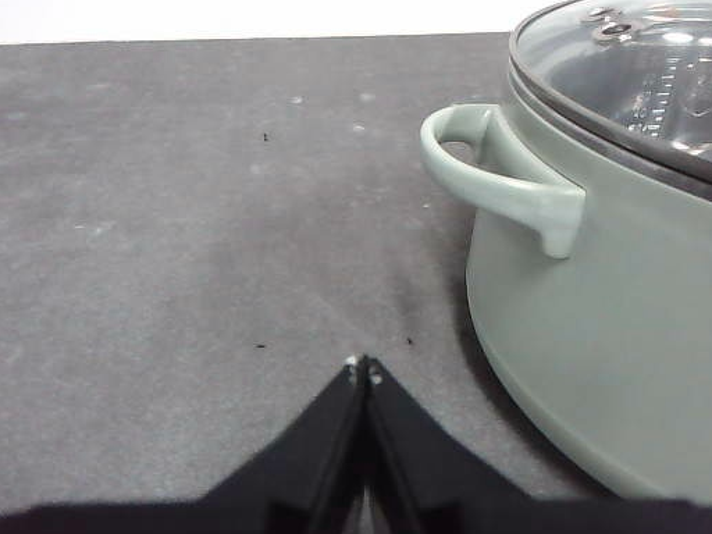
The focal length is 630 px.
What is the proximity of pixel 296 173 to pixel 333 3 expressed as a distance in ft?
1.115

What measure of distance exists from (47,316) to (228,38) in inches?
19.01

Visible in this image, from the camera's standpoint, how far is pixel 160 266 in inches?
14.40

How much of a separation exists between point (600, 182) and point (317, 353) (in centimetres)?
16.9

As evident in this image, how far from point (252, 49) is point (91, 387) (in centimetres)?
49.1

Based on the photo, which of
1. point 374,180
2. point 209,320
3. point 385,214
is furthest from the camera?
point 374,180

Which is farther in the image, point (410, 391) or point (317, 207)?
point (317, 207)

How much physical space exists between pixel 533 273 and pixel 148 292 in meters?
0.215

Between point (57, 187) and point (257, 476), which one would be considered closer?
point (257, 476)

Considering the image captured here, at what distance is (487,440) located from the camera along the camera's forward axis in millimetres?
268

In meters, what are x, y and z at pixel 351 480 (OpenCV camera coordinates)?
(-0.001, 0.036, 0.107)

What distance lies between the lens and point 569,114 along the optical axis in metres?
0.194

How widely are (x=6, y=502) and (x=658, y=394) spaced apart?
9.25 inches

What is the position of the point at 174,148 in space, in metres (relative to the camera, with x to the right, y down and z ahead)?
(-0.141, -0.092, 0.490)

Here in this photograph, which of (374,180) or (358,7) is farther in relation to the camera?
(358,7)

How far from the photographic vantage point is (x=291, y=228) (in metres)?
0.398

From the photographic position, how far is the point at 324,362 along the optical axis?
1.000 ft

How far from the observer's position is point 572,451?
0.760 ft

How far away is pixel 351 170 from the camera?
1.513ft

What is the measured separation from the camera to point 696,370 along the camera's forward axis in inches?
7.09

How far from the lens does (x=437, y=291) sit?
0.348m

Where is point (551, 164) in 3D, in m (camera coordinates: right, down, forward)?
(0.062, -0.033, 0.200)

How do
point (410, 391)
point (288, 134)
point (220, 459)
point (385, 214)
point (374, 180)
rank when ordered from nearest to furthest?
point (220, 459), point (410, 391), point (385, 214), point (374, 180), point (288, 134)
